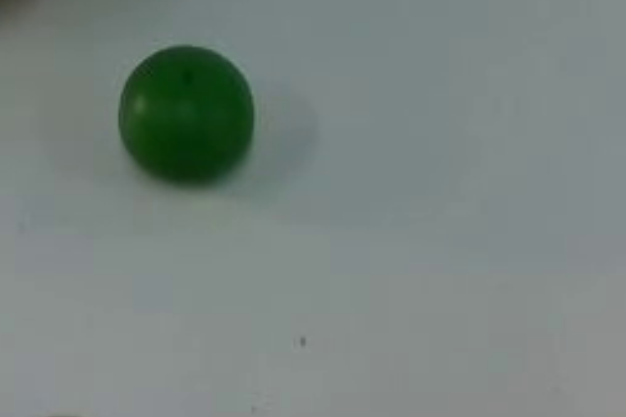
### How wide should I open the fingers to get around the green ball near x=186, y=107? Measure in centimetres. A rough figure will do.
4 cm

